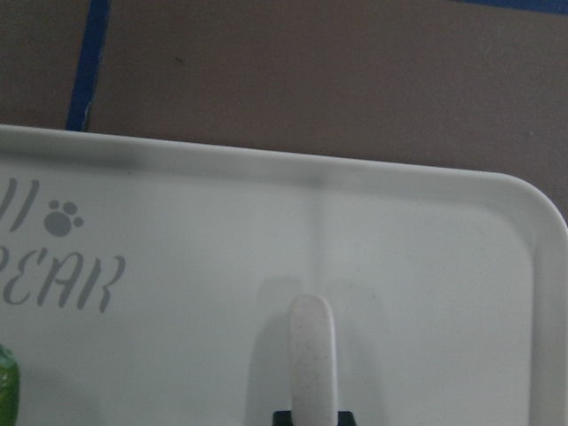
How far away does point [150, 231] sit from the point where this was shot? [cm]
I'd say 17.6 centimeters.
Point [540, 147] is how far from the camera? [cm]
The depth is 18.8 centimeters.
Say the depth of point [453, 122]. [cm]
I'd say 18.8 centimeters.
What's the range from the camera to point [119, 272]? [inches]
The depth is 6.8 inches.
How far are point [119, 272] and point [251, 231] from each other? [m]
Around 0.058 meters, point to point.
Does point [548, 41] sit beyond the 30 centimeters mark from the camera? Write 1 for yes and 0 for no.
0
